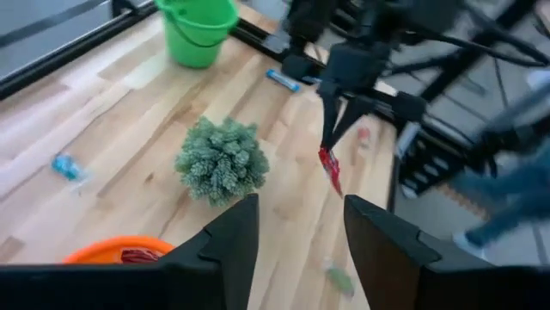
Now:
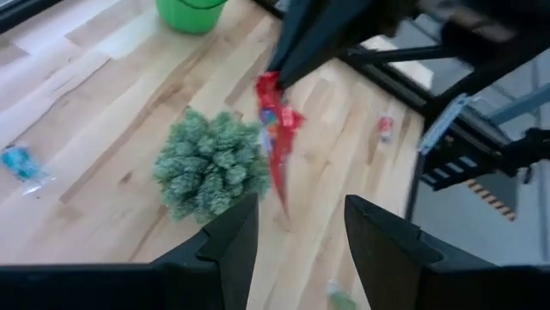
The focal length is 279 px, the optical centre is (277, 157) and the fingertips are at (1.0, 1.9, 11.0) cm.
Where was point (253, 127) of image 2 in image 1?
[253, 125]
